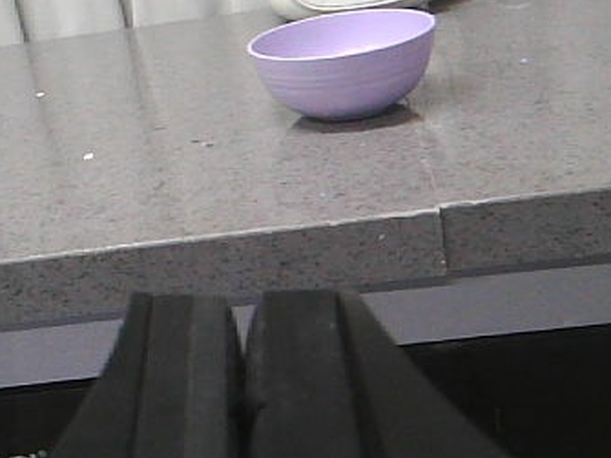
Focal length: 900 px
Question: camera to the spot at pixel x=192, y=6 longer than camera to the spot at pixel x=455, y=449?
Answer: Yes

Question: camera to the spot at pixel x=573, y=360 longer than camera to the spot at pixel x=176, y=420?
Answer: Yes

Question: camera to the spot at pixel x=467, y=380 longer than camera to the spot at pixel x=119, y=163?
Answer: No

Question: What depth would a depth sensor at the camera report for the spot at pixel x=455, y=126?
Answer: 59.3 cm

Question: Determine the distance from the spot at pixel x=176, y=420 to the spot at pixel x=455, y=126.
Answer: 52.1 cm

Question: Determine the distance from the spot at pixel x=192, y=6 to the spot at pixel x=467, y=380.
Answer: 68.8 cm

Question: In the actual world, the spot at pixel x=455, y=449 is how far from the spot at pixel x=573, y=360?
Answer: 47.3 cm

